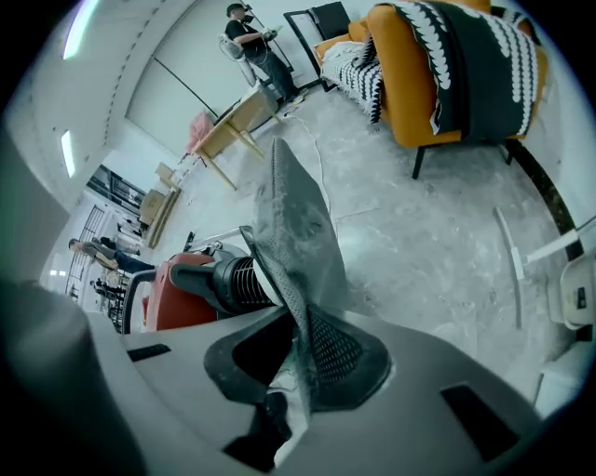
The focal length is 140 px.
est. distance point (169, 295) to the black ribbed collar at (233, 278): 0.073 metres
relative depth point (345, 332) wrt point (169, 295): -0.044 metres
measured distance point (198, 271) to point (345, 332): 0.135 metres
